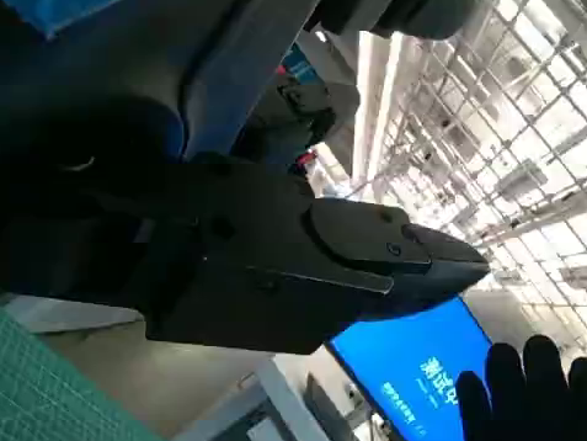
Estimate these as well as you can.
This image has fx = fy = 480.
Is the blue screen at <430, 394> in front of the spot at <100, 402>, as seen from the camera? Yes or no? No
The spot at <288, 434> is how far from the camera? [metres] 1.035
How far does the camera sit from the spot at <348, 345>? [metres] 1.145
What's the depth to the spot at <387, 392>? [metres] 1.168
How far do you reckon the blue screen at <430, 394> is from the spot at <288, 434>? [metres] 0.380
Camera-to-spot at <276, 381> range? [metres] 1.057
How far from the camera would you say the spot at <451, 324> is? [metres] 1.200
